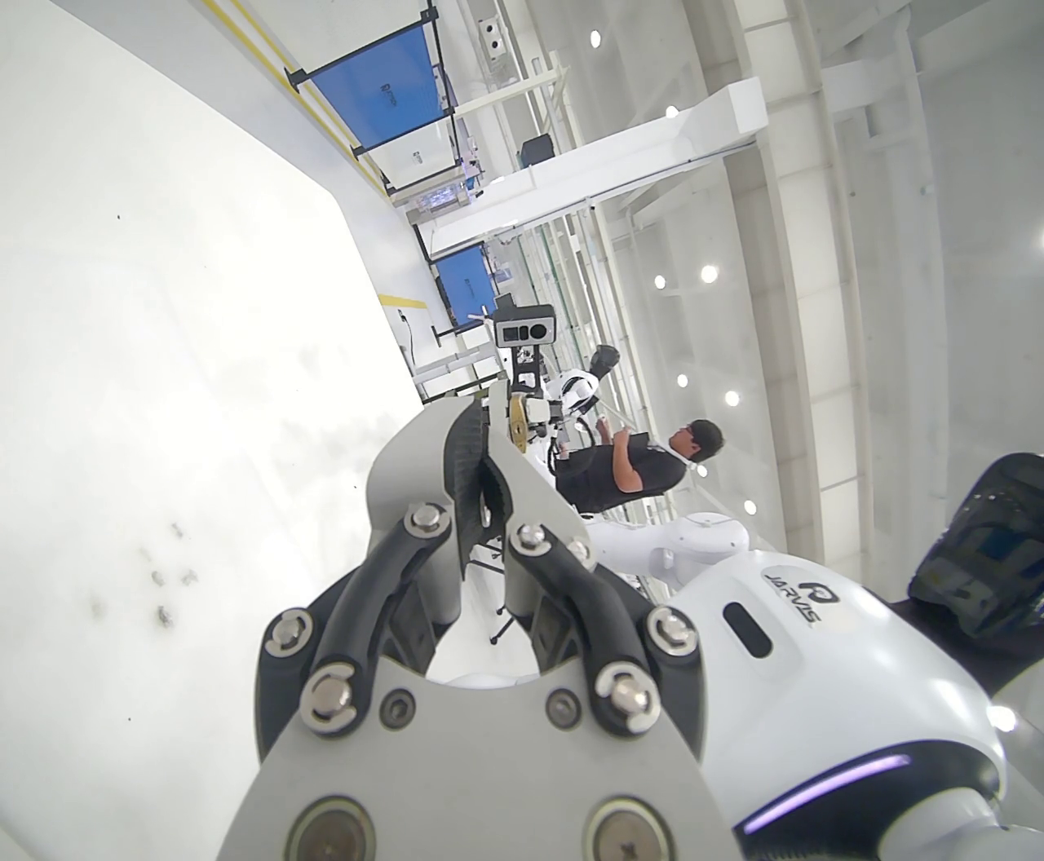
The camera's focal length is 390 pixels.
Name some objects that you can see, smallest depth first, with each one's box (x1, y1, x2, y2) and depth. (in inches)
1. gray camera device: [491, 294, 556, 349], 16.2 in
2. blue partition panel: [311, 23, 444, 149], 125.8 in
3. blue partition panel: [435, 245, 496, 325], 204.3 in

